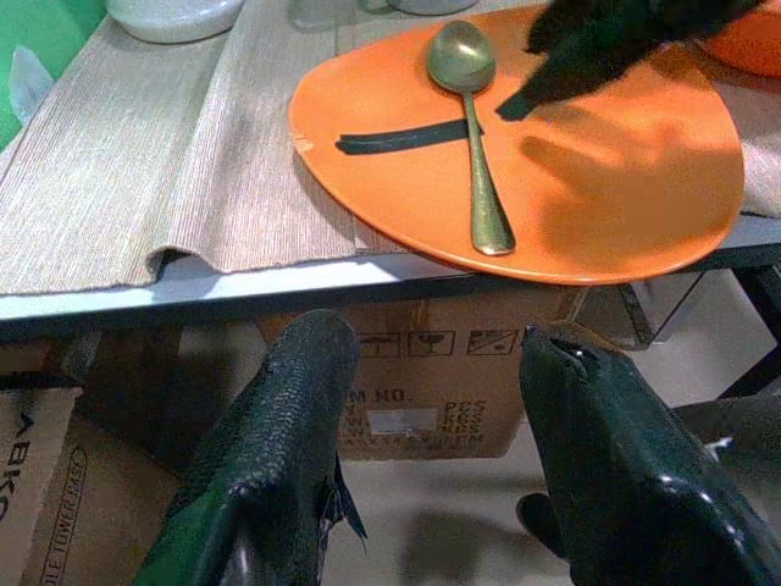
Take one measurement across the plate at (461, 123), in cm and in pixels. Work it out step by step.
True span ~ 22.9 cm
Edge pixels: (306, 73), (737, 212)
Span in the image = sqrt((737 - 306)**2 + (212 - 73)**2) = 453 px
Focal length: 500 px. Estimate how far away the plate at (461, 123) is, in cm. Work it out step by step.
Depth = focal length * true span / span in the image = 500 * 22.9 / 453 = 25.3 cm
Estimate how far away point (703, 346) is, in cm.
91.4
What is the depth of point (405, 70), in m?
0.29
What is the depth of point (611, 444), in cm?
6.5
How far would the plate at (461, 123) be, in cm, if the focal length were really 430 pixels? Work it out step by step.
Depth = focal length * true span / span in the image = 430 * 22.9 / 453 = 21.7 cm
